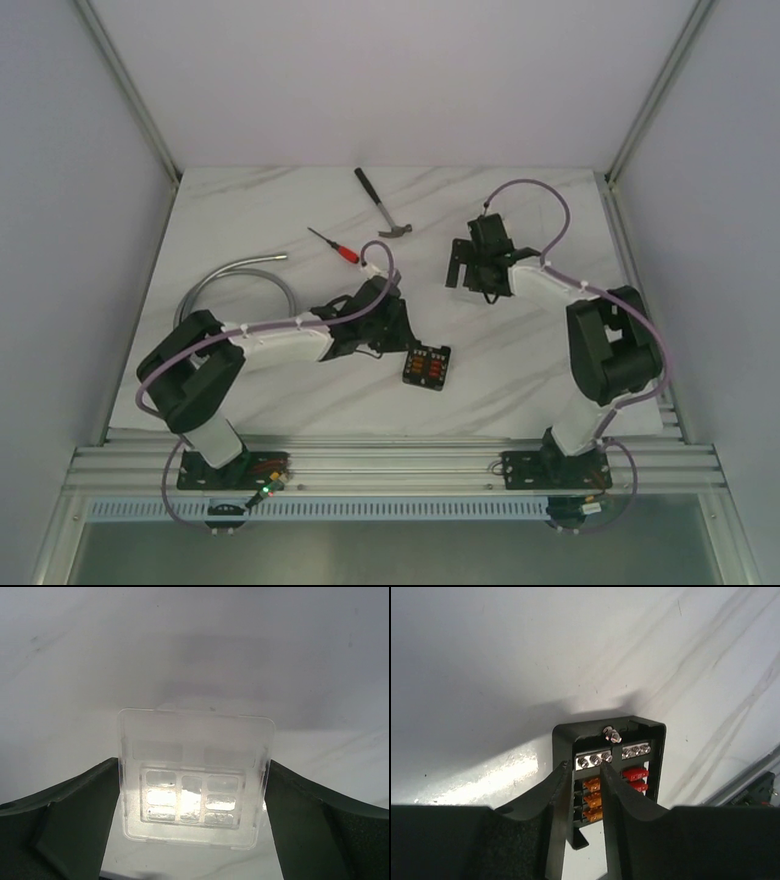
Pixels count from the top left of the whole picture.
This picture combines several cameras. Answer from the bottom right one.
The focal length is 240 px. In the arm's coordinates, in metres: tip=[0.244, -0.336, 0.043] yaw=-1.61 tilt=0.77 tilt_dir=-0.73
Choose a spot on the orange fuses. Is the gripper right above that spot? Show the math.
Orange fuses: pixel (593, 797)
Where the gripper would land: (575, 757)
Gap right in the picture: about 0.013 m
Gap up in the picture: about -0.034 m
Picture right, in the arm's axes = (cos(yaw), sin(yaw)) = (cos(-1.61), sin(-1.61)) = (-0.039, -0.999)
Picture up, in the arm's axes = (-sin(yaw), cos(yaw)) = (0.999, -0.039)
Move = gap right * picture right + gap up * picture up = 0.013 * (-0.039, -0.999) + (-0.034) * (0.999, -0.039) = (-0.034, -0.012) m
Target = tip + move = (0.244, -0.336) + (-0.034, -0.012) = (0.210, -0.348) m
Distance to move = sqrt((-0.034)^2 + (-0.012)^2) = 0.036 m
Lined up (within 0.02 m)? 0.036 >= 0.02, so no
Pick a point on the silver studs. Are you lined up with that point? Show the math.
Silver studs: pixel (594, 762)
Where the gripper would land: (575, 757)
Gap right in the picture: about 0.014 m
Gap up in the picture: about -0.006 m
Picture right, in the arm's axes = (cos(yaw), sin(yaw)) = (cos(-1.61), sin(-1.61)) = (-0.039, -0.999)
Picture up, in the arm's axes = (-sin(yaw), cos(yaw)) = (0.999, -0.039)
Move = gap right * picture right + gap up * picture up = 0.014 * (-0.039, -0.999) + (-0.006) * (0.999, -0.039) = (-0.007, -0.014) m
Target = tip + move = (0.244, -0.336) + (-0.007, -0.014) = (0.237, -0.350) m
Distance to move = sqrt((-0.007)^2 + (-0.014)^2) = 0.016 m
Lined up (within 0.02 m)? 0.016 < 0.02, so yes
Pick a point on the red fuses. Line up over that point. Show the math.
Red fuses: pixel (635, 777)
Where the gripper would land: (575, 757)
Gap right in the picture: about 0.051 m
Gap up in the picture: about -0.027 m
Picture right, in the arm's axes = (cos(yaw), sin(yaw)) = (cos(-1.61), sin(-1.61)) = (-0.039, -0.999)
Picture up, in the arm's axes = (-sin(yaw), cos(yaw)) = (0.999, -0.039)
Move = gap right * picture right + gap up * picture up = 0.051 * (-0.039, -0.999) + (-0.027) * (0.999, -0.039) = (-0.029, -0.050) m
Target = tip + move = (0.244, -0.336) + (-0.029, -0.050) = (0.215, -0.386) m
Distance to move = sqrt((-0.029)^2 + (-0.050)^2) = 0.058 m
Lined up already (within 0.02 m)? 0.058 >= 0.02, so no
